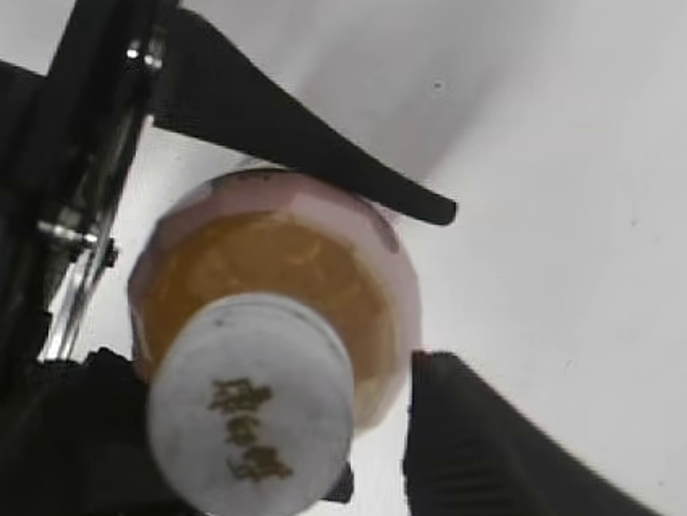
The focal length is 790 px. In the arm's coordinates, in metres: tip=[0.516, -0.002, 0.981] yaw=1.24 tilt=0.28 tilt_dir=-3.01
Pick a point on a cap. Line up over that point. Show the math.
Cap: pixel (251, 406)
Going straight down, the gripper lands at: (246, 417)
Error right in the picture ≈ 0.002 m
Error up in the picture ≈ 0.005 m
Picture right, in the arm's axes = (cos(yaw), sin(yaw)) = (cos(1.24), sin(1.24)) = (0.325, 0.946)
Picture up, in the arm's axes = (-sin(yaw), cos(yaw)) = (-0.946, 0.325)
Move = error right × picture right + error up × picture up = 0.002 × (0.325, 0.946) + 0.005 × (-0.946, 0.325) = (-0.004, 0.004) m
Target = tip + move = (0.516, -0.002) + (-0.004, 0.004) = (0.512, 0.002) m
Length of the move = √((-0.004)² + 0.004²) = 0.006 m
Already lined up (within 0.02 m)? 0.006 < 0.02, so yes
